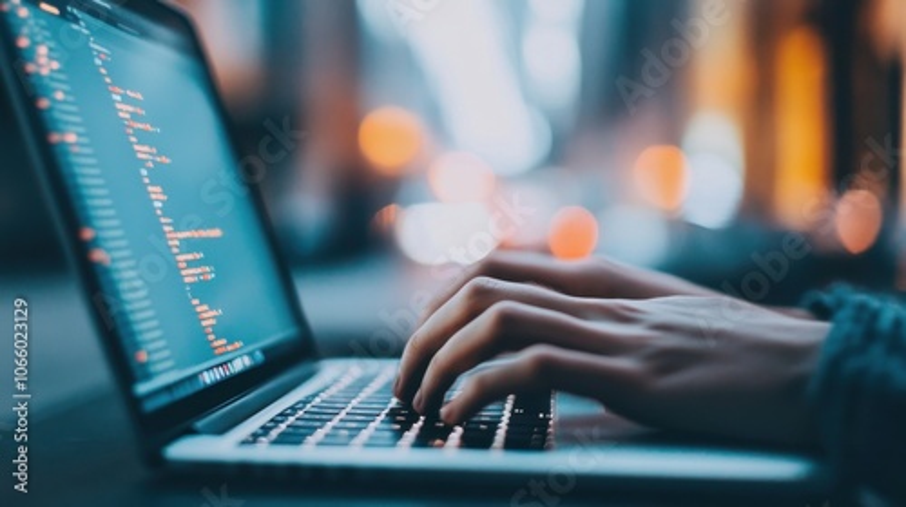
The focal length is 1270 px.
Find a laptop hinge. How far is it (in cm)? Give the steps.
Position in the image: (252, 401)
Edges: (196, 431), (316, 366)
Apparent size = √((316 − 196)² + (431 − 366)²) = 136 px
Physical size ≈ 6.5 cm
Depth = focal length × physical size ÷ apparent size = 1270 × 6.5 ÷ 136 = 60.7 cm
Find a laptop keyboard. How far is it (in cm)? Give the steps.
Position in the image: (399, 422)
Edges: (247, 437), (548, 422)
Apparent size = √((548 − 247)² + (437 − 422)²) = 301 px
Physical size ≈ 13.5 cm
Depth = focal length × physical size ÷ apparent size = 1270 × 13.5 ÷ 301 = 57.0 cm
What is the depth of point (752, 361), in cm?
53.8
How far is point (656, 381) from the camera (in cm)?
53.1
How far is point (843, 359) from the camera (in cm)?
50.6
